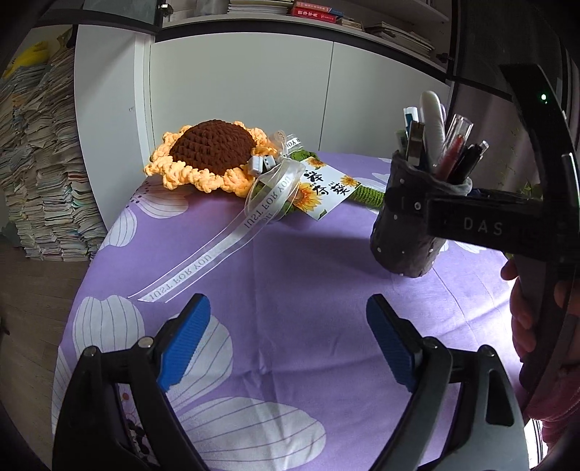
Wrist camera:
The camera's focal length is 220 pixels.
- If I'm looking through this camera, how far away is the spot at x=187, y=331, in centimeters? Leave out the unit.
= 8.5
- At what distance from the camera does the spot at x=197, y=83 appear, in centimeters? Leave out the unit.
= 45.4
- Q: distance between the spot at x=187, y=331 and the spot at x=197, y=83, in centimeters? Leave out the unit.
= 62.0
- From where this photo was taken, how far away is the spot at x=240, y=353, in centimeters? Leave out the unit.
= 13.0
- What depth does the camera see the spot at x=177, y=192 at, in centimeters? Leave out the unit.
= 28.0
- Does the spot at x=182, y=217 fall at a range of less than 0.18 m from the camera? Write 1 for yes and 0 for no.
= 0
